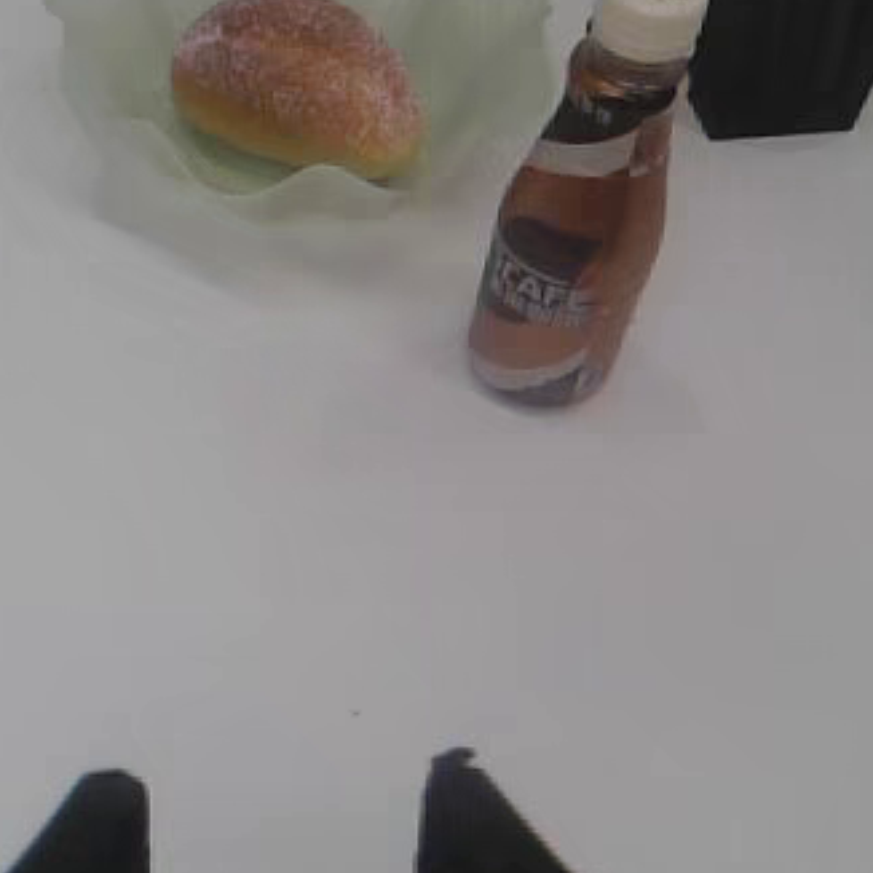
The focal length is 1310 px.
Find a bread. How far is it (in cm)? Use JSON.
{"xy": [279, 68], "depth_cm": 52.3}
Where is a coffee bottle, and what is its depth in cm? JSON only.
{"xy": [577, 234], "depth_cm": 43.1}
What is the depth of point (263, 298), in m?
0.53
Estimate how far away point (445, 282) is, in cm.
53.5
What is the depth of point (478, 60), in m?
0.57
